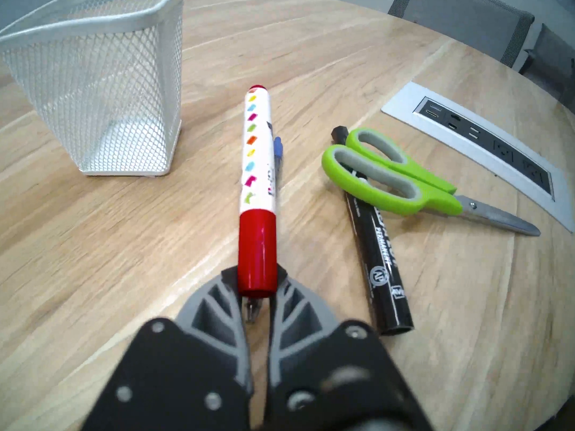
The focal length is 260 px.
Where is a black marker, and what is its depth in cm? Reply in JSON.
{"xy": [388, 303], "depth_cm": 12.4}
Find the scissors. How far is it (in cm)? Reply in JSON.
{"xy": [421, 189], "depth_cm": 16.2}
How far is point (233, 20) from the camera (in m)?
0.45
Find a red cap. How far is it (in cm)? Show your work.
Position in the image: (257, 265)
Endpoints: (257, 209), (257, 298)
Apparent size = 298 - 209 = 89 px
Physical size ≈ 3.6 cm
Distance from the camera = focal length * physical size / apparent size = 260 * 3.6 / 89 = 10.5 cm
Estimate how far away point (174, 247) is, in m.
0.15
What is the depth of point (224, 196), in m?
0.18
